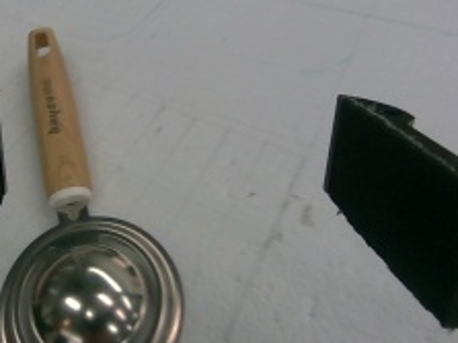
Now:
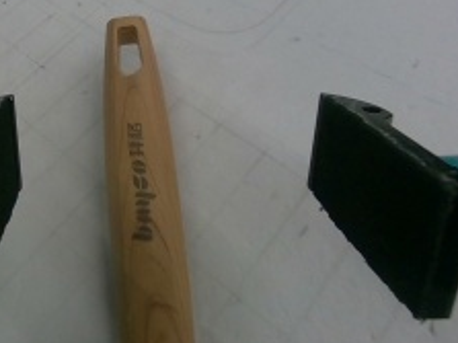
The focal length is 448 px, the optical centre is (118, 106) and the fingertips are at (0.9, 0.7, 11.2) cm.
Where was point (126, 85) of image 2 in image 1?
[40, 61]
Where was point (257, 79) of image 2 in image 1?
[130, 59]
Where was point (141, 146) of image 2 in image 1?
[51, 92]
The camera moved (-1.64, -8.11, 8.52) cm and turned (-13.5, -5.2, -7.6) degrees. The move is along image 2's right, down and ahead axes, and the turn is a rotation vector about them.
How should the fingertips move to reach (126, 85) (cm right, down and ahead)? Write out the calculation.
In image 1: (40, 61)
Lens distortion: small
Without the rotation = (40, 61) rotated by (13.5, 5.2, 7.6) degrees = (92, -57)
Parallax in y = -57 - 85 = -142 px
Pixels from centre = -57 - 106 = -163 px
Depth = (focal length · move down - pixels from centre · move ahead) / parallax = (448 · (-8.11) - (-163) · 8.52) / (-142) = (-3633.28 - (-1388.76)) / (-142) = -2244.52 / (-142) = 15.8 cm
Right of the camera = (x - centre x) · depth / focal length = (126 - 118) · 15.8 / 448 = 0.3 cm
Down from the camera = (y - centre y) · depth / focal length = (85 - 106) · 15.8 / 448 = -0.7 cm
Offset = (right, down, depth) - fingertips = (0.3, -0.7, 15.8) - (0.9, 0.7, 11.2) = (-0.6, -1.4, 4.6) cm
Is that point where the fingertips would close? no
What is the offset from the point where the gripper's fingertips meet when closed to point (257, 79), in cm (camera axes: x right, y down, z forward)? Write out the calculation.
In image 1: (130, 59)
Lens distortion: small
Without the rotation = (130, 59) rotated by (13.5, 5.2, 7.6) degrees = (187, -48)
Parallax in y = -48 - 79 = -127 px
Pixels from centre = -48 - 106 = -154 px
Depth = (focal length · move down - pixels from centre · move ahead) / parallax = (448 · (-8.11) - (-154) · 8.52) / (-127) = (-3633.28 - (-1312.08)) / (-127) = -2321.2 / (-127) = 18.3 cm
Right of the camera = (x - centre x) · depth / focal length = (257 - 118) · 18.3 / 448 = 5.7 cm
Down from the camera = (y - centre y) · depth / focal length = (79 - 106) · 18.3 / 448 = -1.1 cm
Offset = (right, down, depth) - fingertips = (5.7, -1.1, 18.3) - (0.9, 0.7, 11.2) = (4.8, -1.8, 7.1) cm
Is that point where the fingertips would close? no
